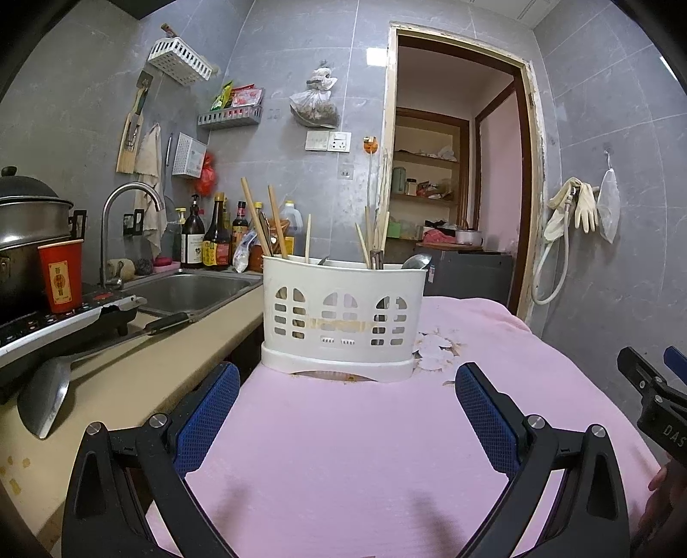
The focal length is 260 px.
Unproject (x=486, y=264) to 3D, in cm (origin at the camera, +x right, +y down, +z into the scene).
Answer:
(79.4, -14.3, 132.2)

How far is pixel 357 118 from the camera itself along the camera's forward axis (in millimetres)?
870

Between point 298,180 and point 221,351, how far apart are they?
796 mm

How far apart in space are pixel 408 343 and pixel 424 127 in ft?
7.975

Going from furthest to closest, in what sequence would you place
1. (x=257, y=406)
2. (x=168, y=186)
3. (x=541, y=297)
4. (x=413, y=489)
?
(x=541, y=297)
(x=168, y=186)
(x=257, y=406)
(x=413, y=489)

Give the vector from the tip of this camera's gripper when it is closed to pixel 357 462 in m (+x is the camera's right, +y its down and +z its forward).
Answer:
(0.009, 0.095, 0.037)

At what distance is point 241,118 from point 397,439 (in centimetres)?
108.9

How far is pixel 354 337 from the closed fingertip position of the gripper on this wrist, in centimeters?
14.6

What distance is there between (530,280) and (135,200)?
5.023 feet

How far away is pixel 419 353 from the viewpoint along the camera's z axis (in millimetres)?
360

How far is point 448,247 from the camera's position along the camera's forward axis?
1.351 metres

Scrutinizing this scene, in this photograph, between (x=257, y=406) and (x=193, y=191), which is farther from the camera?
(x=193, y=191)

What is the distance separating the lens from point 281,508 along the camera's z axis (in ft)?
0.388

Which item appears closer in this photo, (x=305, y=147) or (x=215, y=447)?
(x=215, y=447)

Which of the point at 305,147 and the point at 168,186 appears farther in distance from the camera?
the point at 305,147

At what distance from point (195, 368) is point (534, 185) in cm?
133.8

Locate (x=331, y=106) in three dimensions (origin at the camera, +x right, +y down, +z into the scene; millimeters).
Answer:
(-48, -669, 794)

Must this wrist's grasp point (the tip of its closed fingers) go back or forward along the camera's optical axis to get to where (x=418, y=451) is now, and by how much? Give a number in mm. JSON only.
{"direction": "forward", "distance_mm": 49}

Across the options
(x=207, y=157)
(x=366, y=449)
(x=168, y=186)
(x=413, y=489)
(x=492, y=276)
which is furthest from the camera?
(x=492, y=276)

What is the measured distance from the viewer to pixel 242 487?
12.8 cm

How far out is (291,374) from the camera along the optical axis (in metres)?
0.286

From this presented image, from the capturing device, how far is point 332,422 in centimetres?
21.3

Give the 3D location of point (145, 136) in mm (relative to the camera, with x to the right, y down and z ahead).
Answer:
(-628, -482, 544)

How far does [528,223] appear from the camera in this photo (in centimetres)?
97.0

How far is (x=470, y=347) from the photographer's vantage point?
399 millimetres

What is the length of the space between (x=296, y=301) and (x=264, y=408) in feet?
0.376

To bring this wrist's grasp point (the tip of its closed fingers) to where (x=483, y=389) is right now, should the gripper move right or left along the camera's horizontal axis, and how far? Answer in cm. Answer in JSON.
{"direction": "right", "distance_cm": 5.3}
